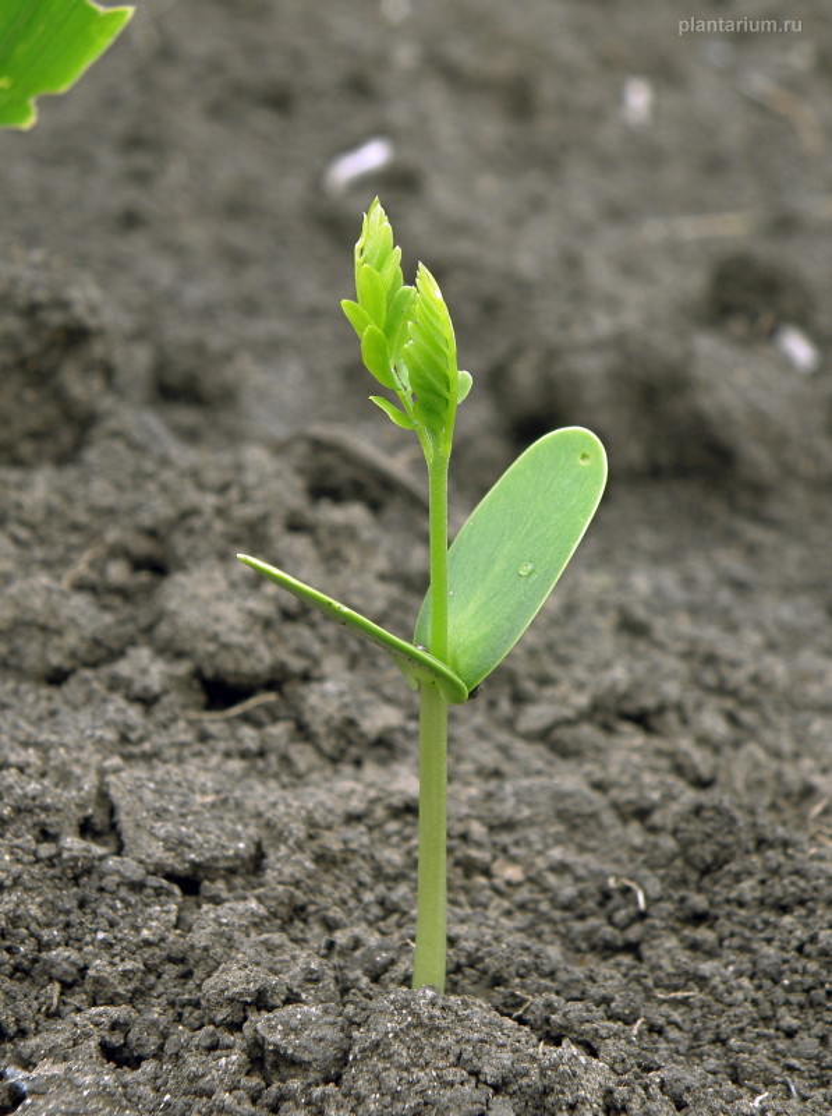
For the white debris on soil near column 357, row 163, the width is 4 mm.
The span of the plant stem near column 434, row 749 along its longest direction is 39 mm.
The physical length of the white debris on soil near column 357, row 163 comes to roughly 11 mm.
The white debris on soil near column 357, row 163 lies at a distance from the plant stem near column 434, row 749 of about 150 mm.
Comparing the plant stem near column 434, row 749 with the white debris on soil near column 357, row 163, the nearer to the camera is the plant stem.
